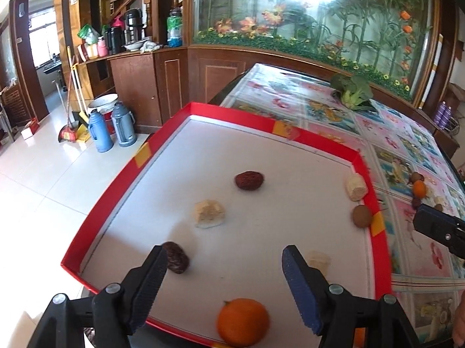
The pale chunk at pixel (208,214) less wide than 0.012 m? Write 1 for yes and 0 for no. 0
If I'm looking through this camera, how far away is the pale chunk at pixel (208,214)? 15.5 cm
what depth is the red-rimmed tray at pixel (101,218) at 14.6 cm
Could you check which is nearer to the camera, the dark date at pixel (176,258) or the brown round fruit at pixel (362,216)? the dark date
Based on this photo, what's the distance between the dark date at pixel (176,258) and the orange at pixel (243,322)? 6.3 cm
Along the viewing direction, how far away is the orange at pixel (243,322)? 9.6 cm
